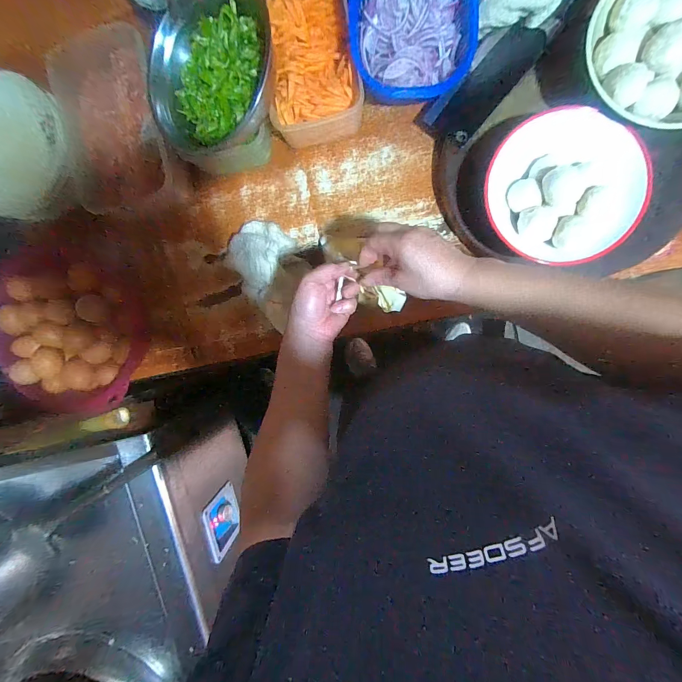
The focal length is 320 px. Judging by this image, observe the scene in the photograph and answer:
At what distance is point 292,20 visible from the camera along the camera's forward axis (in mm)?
504

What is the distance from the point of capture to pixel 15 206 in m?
0.612

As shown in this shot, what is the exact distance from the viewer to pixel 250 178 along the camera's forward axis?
574 mm

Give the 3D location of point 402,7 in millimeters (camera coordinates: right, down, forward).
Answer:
(92, -498, 482)

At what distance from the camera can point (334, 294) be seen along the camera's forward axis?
1.454ft

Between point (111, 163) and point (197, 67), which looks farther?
point (111, 163)

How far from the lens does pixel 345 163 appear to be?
0.552 m

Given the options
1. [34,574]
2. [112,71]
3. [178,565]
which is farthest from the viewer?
[34,574]

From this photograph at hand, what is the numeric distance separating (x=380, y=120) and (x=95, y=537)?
42.22 inches

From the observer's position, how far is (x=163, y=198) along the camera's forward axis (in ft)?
1.864

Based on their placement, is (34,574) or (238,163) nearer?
(238,163)

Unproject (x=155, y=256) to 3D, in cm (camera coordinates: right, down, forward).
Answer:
(-34.4, -15.7, 59.9)

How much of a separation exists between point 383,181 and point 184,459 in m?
0.716

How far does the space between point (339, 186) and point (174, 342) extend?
1.402 ft

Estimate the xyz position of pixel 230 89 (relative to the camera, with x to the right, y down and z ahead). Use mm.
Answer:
(-160, -364, 467)

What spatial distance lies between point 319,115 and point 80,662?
129.4 cm

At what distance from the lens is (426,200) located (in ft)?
1.778

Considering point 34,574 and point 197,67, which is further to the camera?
point 34,574

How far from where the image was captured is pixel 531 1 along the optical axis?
453mm

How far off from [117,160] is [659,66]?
79.2cm

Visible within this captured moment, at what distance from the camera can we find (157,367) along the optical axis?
0.622 m

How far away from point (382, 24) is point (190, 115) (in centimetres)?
32.4

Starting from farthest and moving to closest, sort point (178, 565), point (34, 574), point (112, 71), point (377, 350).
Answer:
point (34, 574) > point (178, 565) > point (112, 71) > point (377, 350)
